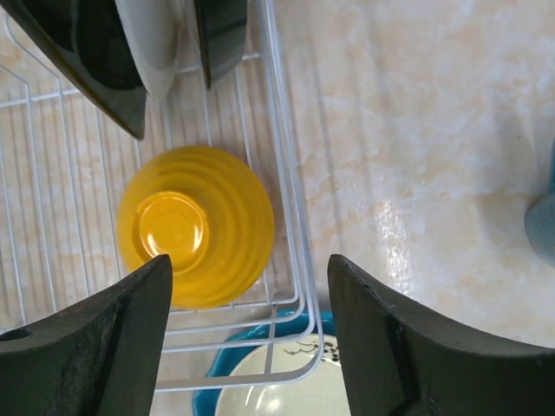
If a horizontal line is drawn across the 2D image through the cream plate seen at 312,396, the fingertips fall above it.
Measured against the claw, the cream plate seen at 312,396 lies right.
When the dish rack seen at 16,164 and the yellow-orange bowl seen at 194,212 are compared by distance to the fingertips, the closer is the yellow-orange bowl.
